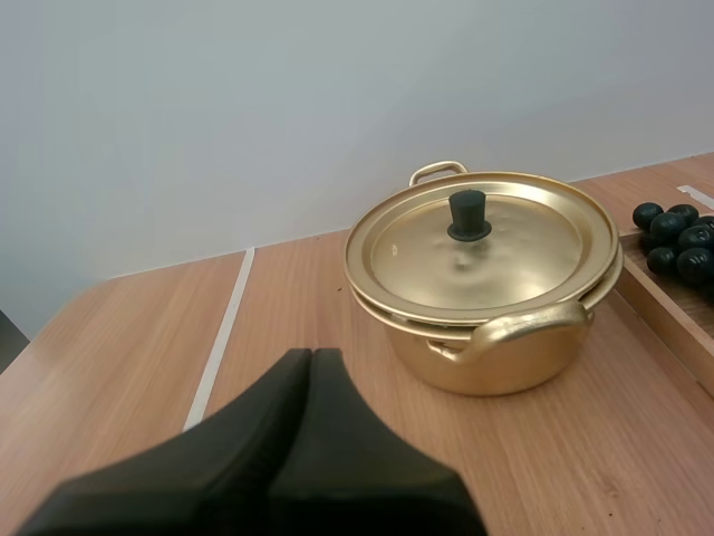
Seen from the camera, the spot at pixel (540, 112) lies further off than the spot at pixel (621, 377) by about eighteen centimetres.
Seen from the camera, the spot at pixel (434, 158) lies further off than the black knob seen at (469, 216) by about twenty centimetres.
Seen from the camera, the spot at pixel (252, 155) lies further off than the spot at pixel (387, 343) by about twelve centimetres.
Seen from the camera, the spot at pixel (441, 47) lies further off than the spot at pixel (636, 337) by about twelve centimetres.
